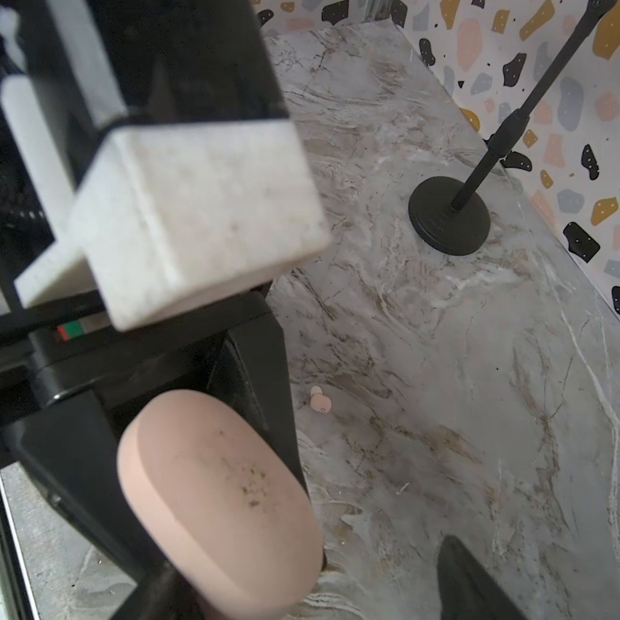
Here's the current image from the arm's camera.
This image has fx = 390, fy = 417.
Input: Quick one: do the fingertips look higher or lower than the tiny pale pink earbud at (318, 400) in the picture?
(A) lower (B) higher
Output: (A) lower
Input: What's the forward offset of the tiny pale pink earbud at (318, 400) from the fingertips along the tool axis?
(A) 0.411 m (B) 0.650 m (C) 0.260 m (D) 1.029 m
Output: (C) 0.260 m
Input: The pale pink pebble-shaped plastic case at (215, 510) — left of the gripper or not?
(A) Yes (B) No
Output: (A) Yes
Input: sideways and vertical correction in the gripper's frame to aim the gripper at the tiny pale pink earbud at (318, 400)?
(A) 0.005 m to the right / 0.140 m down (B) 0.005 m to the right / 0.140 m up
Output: (A) 0.005 m to the right / 0.140 m down
